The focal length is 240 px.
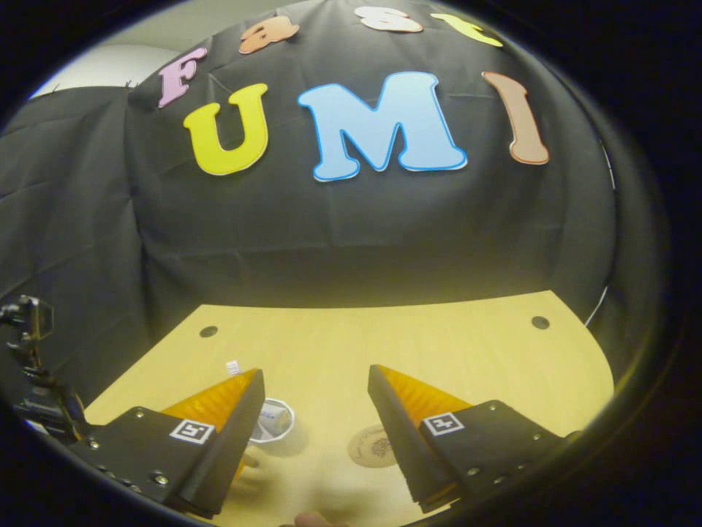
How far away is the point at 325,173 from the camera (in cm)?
53.8

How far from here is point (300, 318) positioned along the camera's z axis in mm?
574

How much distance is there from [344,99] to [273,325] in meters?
0.670

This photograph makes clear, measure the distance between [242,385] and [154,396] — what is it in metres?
0.417

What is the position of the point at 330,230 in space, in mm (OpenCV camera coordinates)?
(-49, -95, 585)

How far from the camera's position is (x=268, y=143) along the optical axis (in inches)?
20.72

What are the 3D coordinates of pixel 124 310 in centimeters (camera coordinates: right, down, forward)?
(-88.8, 21.3, 59.0)

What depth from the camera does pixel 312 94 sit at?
0.453 meters

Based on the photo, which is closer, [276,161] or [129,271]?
[276,161]

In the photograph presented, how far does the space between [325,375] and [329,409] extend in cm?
8.4

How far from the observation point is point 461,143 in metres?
0.420

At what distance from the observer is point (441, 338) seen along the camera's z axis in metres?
0.444

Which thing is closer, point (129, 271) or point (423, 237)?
point (423, 237)

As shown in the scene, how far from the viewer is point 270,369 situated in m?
0.395

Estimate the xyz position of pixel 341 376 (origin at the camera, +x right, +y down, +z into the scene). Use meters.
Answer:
(-0.009, 0.227, 0.375)

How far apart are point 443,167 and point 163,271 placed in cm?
104.7

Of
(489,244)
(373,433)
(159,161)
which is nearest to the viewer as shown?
(373,433)

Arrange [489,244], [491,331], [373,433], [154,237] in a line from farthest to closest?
1. [154,237]
2. [489,244]
3. [491,331]
4. [373,433]

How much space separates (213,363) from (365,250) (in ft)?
1.537

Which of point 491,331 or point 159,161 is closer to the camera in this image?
point 491,331

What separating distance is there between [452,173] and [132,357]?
1311 millimetres

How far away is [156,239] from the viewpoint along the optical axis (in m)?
0.688

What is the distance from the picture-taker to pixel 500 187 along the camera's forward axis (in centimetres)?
43.6
